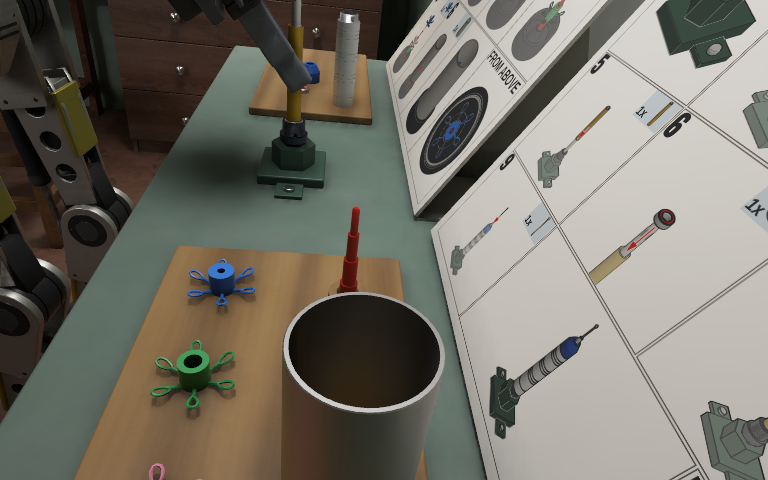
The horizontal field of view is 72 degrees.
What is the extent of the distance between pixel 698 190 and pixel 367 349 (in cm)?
16.5

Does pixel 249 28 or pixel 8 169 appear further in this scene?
pixel 8 169

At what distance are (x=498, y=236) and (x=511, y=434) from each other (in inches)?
5.30

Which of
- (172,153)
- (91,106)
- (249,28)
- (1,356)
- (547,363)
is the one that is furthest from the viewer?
(91,106)

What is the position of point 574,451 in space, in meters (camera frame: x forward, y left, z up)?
(0.228, -0.082, -0.091)

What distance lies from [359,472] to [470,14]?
52.9cm

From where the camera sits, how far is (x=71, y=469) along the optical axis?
246 millimetres

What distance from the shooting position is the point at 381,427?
0.558 ft

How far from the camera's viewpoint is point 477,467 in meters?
0.27

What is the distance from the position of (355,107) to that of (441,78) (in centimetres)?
11.7

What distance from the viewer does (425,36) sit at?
69.1cm

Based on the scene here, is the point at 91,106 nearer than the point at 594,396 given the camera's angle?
No

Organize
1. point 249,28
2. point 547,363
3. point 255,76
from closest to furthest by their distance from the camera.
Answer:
point 547,363 < point 249,28 < point 255,76

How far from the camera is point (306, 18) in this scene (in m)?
1.95

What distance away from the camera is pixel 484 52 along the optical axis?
49.9 centimetres

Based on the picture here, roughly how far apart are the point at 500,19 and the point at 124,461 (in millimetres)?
468

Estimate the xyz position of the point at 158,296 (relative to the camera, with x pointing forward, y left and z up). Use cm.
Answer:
(33.1, 14.1, -3.5)

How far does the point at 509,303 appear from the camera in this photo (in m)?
0.31

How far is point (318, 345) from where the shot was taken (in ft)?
0.71

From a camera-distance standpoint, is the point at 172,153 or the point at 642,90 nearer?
the point at 642,90

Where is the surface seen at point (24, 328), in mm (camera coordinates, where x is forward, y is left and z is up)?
(800, 543, -134)

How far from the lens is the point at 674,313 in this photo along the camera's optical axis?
220 mm

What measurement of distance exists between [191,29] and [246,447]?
6.602 feet
